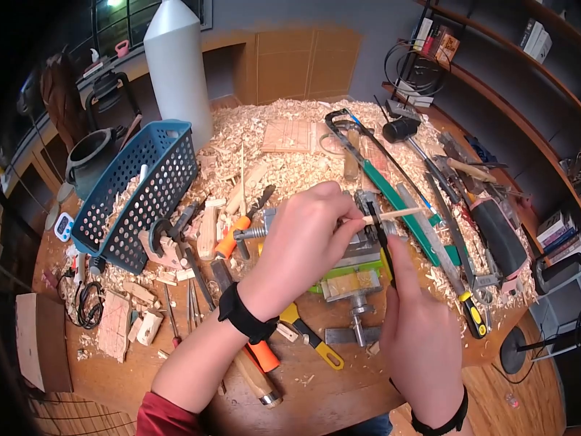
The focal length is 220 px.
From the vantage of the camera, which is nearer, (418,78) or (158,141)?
(158,141)

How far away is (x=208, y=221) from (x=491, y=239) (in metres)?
0.605

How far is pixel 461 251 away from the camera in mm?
348

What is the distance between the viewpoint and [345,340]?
288 mm

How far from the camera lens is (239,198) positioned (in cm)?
40.6

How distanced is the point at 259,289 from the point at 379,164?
0.393 metres

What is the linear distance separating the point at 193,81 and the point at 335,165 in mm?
373

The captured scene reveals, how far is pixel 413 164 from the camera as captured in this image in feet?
1.574

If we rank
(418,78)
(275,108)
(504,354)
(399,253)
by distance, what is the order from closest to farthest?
(399,253), (275,108), (504,354), (418,78)

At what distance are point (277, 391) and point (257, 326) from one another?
0.484 feet

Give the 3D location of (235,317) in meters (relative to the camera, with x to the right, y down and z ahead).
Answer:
(-0.051, 0.086, 0.180)

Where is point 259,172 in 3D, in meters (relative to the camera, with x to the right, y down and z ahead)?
(-0.063, -0.091, 0.441)

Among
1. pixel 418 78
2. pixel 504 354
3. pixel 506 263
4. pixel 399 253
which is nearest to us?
pixel 399 253

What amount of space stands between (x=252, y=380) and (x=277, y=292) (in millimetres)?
161

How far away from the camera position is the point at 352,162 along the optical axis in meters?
0.430

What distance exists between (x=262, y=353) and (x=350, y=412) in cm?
16.4

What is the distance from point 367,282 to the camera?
29.6 cm

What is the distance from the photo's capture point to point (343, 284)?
294mm

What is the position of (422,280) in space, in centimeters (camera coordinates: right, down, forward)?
(24.1, 11.3, 34.9)

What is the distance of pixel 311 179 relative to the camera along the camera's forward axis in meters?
0.452

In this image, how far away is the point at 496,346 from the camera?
0.255 m

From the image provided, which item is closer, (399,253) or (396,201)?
(399,253)

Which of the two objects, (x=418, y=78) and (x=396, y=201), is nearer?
(x=396, y=201)
